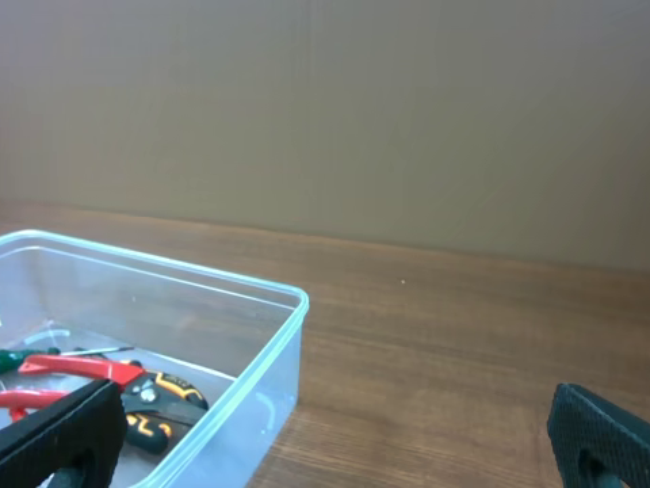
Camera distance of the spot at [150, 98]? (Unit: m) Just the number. 0.654
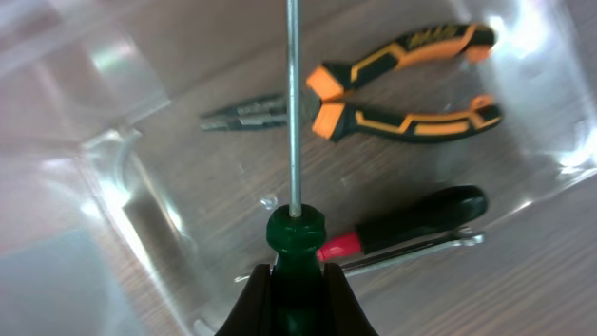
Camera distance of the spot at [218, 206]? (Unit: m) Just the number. 0.185
